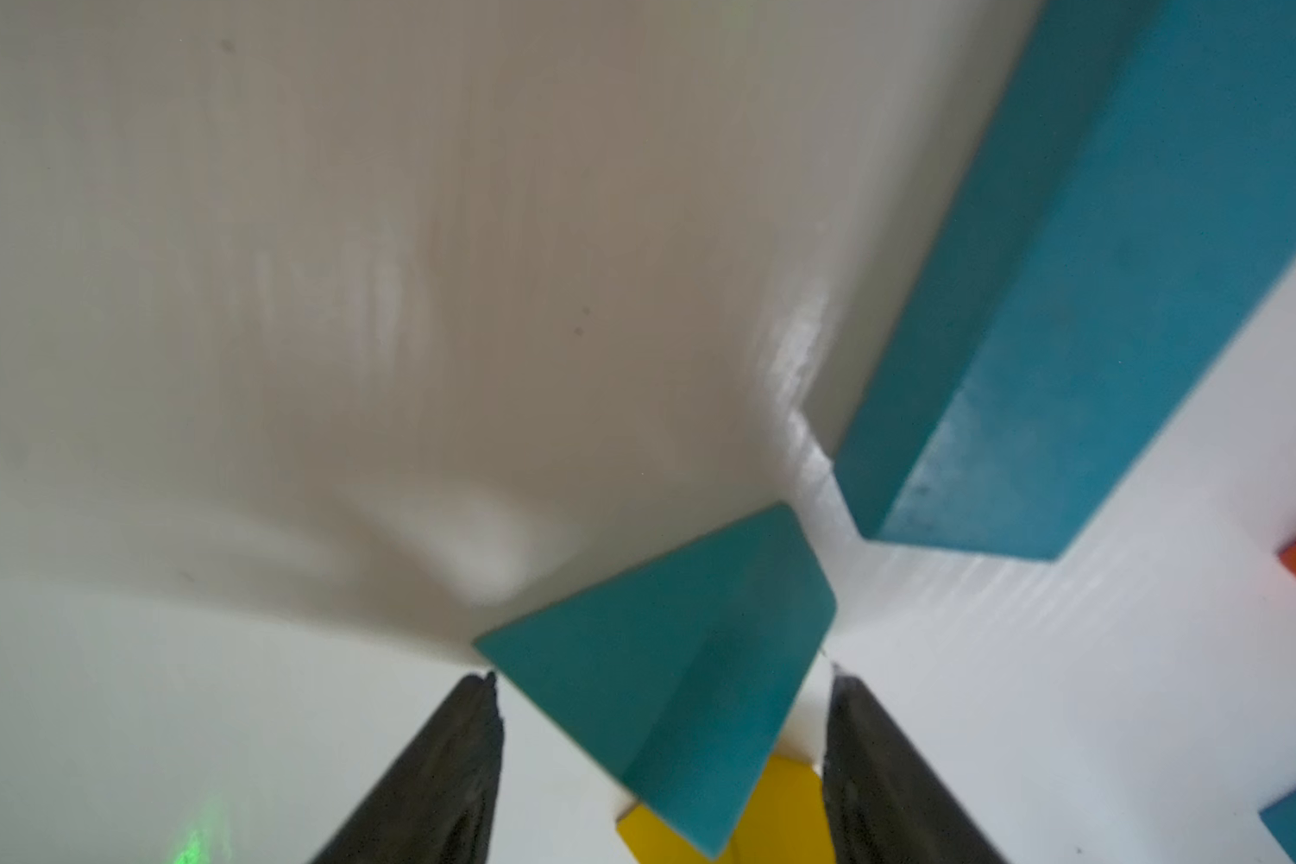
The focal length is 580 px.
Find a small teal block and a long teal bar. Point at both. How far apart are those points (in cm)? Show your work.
Small teal block: at (638, 645), depth ~ 8.5 cm
Long teal bar: at (1264, 4), depth ~ 4.5 cm
Gap across the image ~ 8.2 cm
Depth gap = 8.5 - 4.5 = 4.0 cm
Distance = sqrt(gap across the image**2 + depth gap**2) = sqrt(8.2**2 + 4.0**2) = 9.1 cm
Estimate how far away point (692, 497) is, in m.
0.087
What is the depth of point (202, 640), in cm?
9.4
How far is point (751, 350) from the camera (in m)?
0.075
